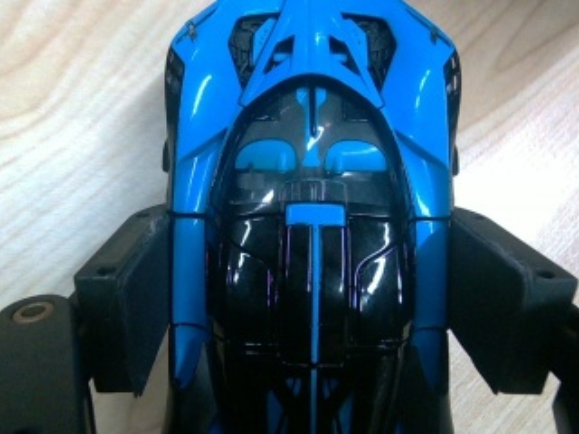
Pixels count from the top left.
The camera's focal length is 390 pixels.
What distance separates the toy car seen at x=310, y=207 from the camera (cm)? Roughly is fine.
Roughly 8cm from the viewpoint.

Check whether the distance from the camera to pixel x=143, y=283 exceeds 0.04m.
yep

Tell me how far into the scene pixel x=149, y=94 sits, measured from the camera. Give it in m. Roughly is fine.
Depth: 0.13m.

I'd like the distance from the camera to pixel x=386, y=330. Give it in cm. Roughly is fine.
Looks like 8cm.

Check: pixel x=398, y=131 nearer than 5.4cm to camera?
nope

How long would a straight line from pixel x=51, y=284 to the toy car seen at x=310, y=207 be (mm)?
roughly 87mm

